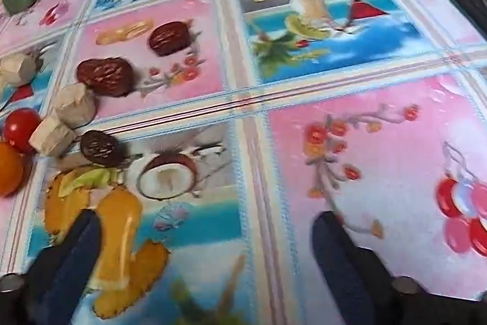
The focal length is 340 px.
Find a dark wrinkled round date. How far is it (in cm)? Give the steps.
Pixel: (169, 39)
Endpoints: (149, 46), (189, 30)
Apparent span = √((189 − 149)² + (46 − 30)²) = 43 px
Actual span ≈ 3.1 cm
Distance from the camera = focal length × actual span / apparent span = 340 × 3.1 / 43 = 24.5 cm
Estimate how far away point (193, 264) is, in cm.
14.3
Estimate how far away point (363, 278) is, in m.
0.071
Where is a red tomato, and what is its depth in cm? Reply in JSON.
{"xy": [21, 121], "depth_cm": 20.2}
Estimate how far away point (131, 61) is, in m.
0.252
